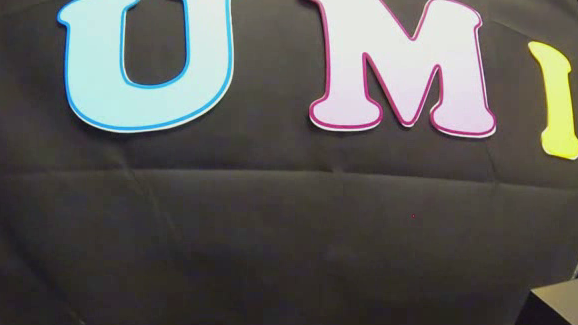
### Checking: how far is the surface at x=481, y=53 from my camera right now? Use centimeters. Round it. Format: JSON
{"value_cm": 52}

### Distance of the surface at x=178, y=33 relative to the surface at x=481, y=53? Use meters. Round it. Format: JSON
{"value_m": 0.54}

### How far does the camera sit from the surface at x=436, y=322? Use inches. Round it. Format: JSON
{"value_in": 21}

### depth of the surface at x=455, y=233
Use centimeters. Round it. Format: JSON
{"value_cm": 53}

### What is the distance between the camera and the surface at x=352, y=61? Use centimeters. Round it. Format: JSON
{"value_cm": 50}

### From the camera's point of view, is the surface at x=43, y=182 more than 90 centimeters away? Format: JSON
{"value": false}

